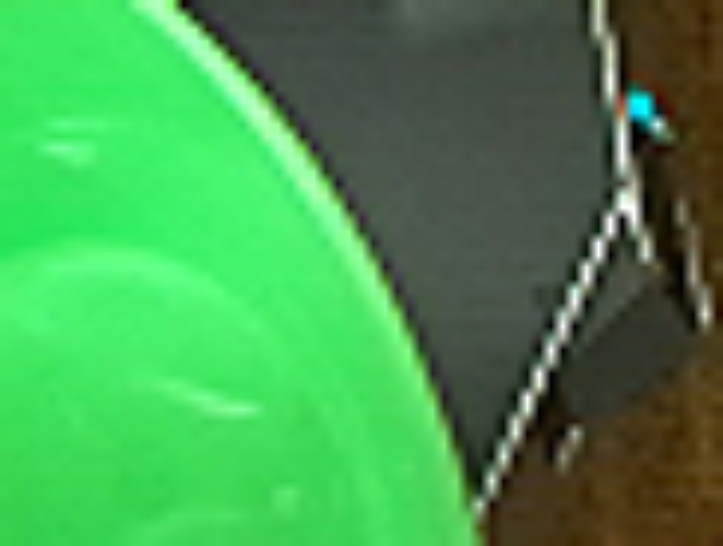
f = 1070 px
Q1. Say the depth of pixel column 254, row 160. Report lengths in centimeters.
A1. Somewhere near 13.5 cm.

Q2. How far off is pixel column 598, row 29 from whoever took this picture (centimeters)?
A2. It's about 49.1 cm away.

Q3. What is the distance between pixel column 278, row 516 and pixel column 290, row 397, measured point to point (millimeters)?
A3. Around 18 mm.

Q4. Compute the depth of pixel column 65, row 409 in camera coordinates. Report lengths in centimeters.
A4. The depth is 17.3 cm.

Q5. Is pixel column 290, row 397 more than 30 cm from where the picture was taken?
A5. No.

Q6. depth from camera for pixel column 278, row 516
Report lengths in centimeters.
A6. Roughly 16.2 cm.

